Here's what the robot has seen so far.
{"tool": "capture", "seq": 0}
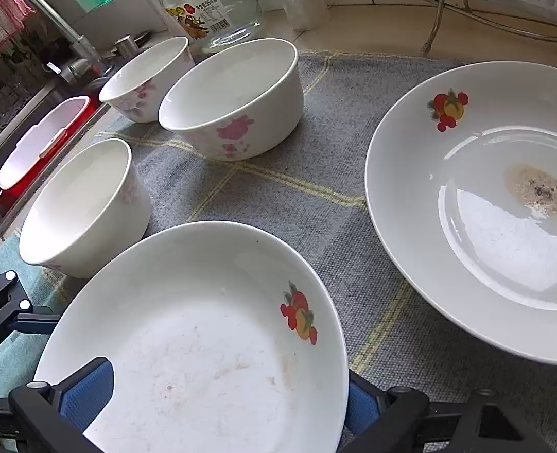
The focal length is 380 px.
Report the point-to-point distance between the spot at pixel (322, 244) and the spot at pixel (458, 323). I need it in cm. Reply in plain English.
The real-world distance between the spot at pixel (322, 244) and the spot at pixel (458, 323) is approximately 9.7 cm.

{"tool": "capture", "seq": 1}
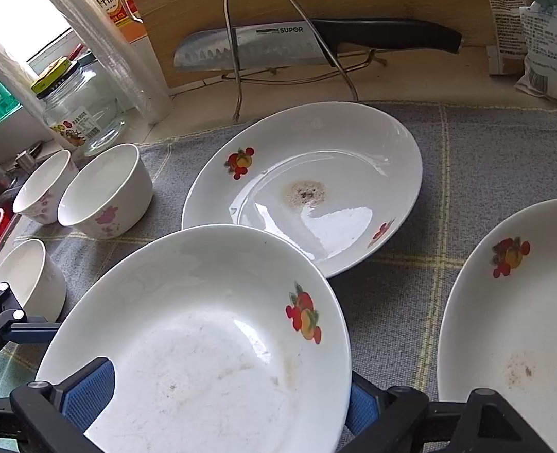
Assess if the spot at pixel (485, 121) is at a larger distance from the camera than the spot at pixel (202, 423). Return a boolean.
true

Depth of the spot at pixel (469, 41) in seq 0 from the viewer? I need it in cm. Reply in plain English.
The spot at pixel (469, 41) in seq 0 has a depth from the camera of 27.3 cm.

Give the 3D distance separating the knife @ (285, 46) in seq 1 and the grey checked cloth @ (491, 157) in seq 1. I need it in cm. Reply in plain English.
A straight line from the knife @ (285, 46) in seq 1 to the grey checked cloth @ (491, 157) in seq 1 would be 20.7 cm long.

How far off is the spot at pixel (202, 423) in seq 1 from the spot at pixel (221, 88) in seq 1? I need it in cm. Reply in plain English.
The segment joining the spot at pixel (221, 88) in seq 1 and the spot at pixel (202, 423) in seq 1 has a length of 44.7 cm.

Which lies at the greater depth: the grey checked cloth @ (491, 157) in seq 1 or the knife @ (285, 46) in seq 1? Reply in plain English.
As for the grey checked cloth @ (491, 157) in seq 1 and the knife @ (285, 46) in seq 1, the farther away is the knife.

